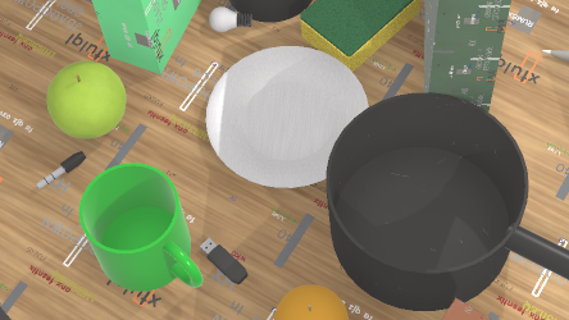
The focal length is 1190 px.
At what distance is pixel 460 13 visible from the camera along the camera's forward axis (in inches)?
36.65

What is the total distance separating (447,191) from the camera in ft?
3.594

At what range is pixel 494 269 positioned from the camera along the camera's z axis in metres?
1.017

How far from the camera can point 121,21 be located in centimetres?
111.1

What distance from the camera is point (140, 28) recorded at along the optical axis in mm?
1108

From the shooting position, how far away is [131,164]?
1.032m

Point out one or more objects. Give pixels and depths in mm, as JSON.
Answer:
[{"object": "plate", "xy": [282, 114], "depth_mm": 1142}]

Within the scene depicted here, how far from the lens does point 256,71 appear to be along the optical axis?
1157mm

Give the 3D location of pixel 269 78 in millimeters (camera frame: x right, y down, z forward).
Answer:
(-14, -79, 1158)

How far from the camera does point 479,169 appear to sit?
3.622ft
